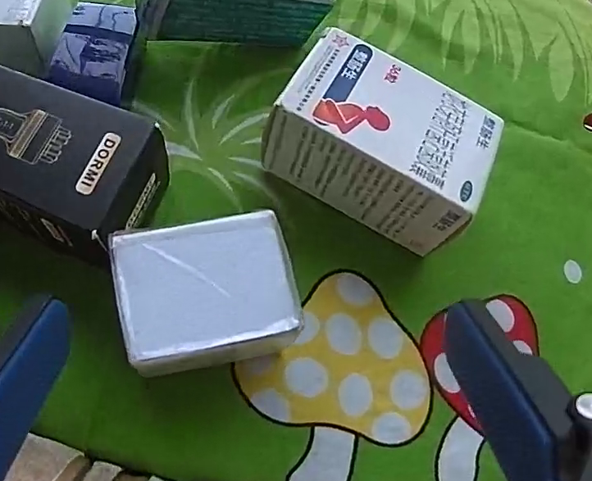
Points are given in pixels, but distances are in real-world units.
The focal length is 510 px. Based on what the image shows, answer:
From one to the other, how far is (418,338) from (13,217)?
0.450ft

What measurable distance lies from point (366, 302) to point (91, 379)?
9.2 cm

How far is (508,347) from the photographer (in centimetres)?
9.5

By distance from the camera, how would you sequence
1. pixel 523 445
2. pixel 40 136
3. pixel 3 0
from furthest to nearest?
pixel 3 0 > pixel 40 136 > pixel 523 445

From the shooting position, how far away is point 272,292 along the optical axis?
124 millimetres

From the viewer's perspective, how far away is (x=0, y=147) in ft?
0.412

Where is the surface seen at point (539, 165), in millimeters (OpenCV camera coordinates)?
(105, -29, 198)

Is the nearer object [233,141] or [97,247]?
[97,247]

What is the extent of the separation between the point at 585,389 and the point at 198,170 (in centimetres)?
16.9

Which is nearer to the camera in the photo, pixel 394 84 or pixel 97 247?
pixel 97 247

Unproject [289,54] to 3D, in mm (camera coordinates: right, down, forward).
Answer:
(-2, -76, 199)

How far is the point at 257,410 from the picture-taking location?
151 millimetres

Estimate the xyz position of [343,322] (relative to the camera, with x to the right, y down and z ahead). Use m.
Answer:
(0.016, 0.027, 0.164)

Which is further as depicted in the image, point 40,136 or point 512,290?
point 512,290

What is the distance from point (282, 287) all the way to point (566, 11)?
246 mm

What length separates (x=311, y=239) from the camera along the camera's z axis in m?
0.173

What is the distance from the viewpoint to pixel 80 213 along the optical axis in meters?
0.123

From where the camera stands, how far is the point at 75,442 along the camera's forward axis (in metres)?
0.139

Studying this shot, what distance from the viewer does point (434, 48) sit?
0.212 meters

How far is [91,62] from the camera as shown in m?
0.157

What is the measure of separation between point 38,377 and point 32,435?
0.059 metres

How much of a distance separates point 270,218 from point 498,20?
0.597 ft

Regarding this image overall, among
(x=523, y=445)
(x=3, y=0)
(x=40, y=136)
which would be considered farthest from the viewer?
(x=3, y=0)
